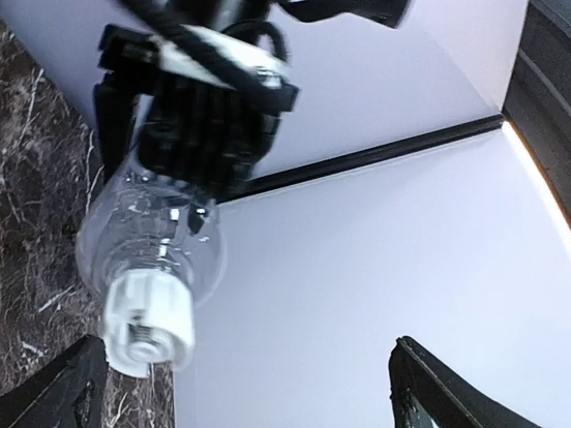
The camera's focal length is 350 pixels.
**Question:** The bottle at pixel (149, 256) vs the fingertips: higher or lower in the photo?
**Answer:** Higher.

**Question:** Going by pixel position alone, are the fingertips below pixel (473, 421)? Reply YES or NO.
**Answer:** NO.

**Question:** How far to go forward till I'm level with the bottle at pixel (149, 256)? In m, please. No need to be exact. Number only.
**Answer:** 0.03

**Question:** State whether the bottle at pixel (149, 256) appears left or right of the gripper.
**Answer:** left

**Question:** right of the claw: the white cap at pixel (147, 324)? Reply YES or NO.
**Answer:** NO.

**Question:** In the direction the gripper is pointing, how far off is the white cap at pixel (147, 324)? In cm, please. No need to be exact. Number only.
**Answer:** 1

